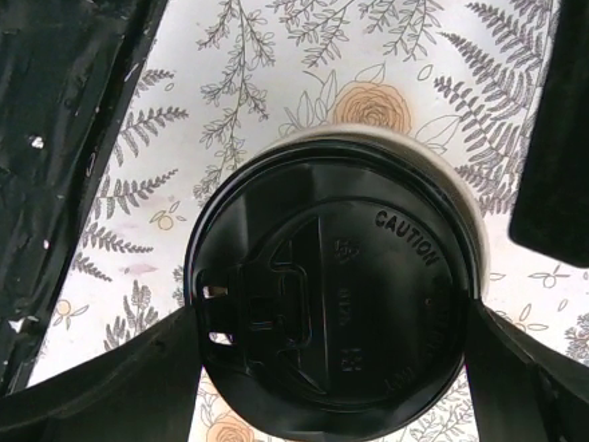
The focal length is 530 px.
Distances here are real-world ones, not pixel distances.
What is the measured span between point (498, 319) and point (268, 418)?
0.225 ft

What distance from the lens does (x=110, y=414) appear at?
0.290 feet

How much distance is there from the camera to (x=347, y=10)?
25.9 centimetres

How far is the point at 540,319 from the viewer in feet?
0.877

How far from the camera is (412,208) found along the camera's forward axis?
0.457 ft

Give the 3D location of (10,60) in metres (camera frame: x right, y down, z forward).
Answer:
(-0.141, -0.079, 0.278)

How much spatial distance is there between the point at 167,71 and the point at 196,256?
0.153m

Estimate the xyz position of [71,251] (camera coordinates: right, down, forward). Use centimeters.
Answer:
(-11.7, 1.6, 28.8)

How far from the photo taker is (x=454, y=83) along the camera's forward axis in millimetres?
258

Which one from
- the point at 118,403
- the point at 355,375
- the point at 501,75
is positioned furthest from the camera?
the point at 501,75

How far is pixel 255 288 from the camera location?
0.462 feet

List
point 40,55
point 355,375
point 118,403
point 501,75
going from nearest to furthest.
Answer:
1. point 118,403
2. point 355,375
3. point 501,75
4. point 40,55

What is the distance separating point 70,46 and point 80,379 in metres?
0.228

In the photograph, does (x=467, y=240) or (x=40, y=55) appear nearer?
(x=467, y=240)

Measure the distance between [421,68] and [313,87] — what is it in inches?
2.11

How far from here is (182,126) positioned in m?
0.272

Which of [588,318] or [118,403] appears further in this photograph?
[588,318]

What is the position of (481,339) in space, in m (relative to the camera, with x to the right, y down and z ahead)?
(0.047, 0.030, 0.127)

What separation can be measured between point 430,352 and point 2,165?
0.245 meters

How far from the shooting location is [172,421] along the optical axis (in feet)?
0.389

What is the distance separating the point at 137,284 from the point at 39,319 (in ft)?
0.195

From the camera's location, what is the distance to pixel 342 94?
0.264 m

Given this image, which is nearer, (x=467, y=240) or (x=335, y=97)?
(x=467, y=240)
